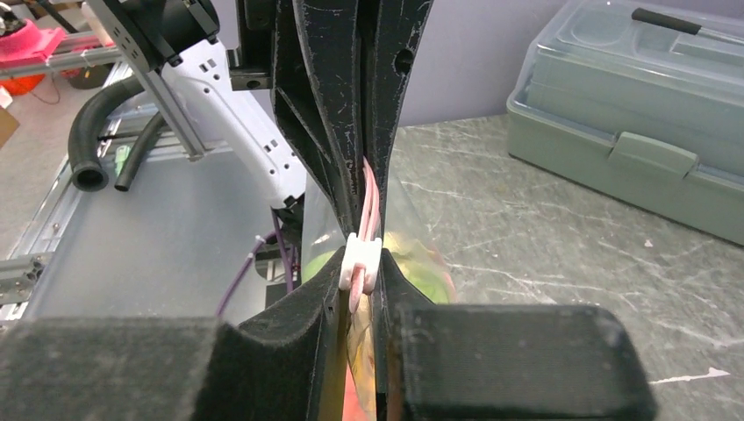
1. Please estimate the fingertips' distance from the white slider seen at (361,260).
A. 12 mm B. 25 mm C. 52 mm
B
